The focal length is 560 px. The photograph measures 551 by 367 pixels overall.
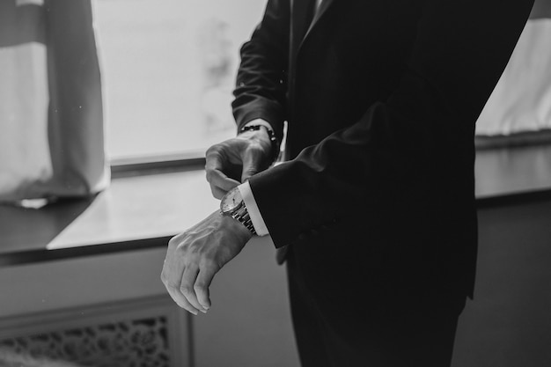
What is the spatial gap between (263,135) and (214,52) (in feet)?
2.60

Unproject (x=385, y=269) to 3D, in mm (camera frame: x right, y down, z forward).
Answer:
(170, 133, 866)

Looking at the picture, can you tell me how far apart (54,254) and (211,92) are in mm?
701

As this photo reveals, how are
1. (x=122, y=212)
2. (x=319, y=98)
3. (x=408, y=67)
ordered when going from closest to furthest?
(x=408, y=67) < (x=319, y=98) < (x=122, y=212)

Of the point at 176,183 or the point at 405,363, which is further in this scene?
the point at 176,183

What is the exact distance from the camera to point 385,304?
34.7 inches

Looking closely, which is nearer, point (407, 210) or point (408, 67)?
point (408, 67)

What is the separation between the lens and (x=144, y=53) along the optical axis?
1633mm

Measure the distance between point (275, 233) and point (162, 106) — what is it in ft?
3.62

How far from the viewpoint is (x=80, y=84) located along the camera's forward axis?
56.3 inches

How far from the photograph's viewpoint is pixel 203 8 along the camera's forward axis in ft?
5.35

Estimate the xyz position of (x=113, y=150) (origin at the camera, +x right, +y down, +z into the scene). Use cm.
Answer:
(-49, -10, 169)

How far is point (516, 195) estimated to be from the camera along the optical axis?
148 centimetres

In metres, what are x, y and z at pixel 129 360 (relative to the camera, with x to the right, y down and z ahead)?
(-0.36, 0.43, 1.38)

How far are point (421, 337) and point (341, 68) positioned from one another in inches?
17.5

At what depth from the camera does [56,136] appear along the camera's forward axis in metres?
1.43

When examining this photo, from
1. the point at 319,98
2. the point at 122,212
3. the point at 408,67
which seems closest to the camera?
the point at 408,67

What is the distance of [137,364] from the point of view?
1382mm

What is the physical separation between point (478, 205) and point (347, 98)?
2.62 feet

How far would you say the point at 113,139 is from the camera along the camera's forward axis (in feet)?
5.53

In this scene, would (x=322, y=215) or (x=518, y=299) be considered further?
(x=518, y=299)

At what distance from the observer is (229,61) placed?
168cm

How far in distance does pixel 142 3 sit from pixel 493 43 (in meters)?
1.18
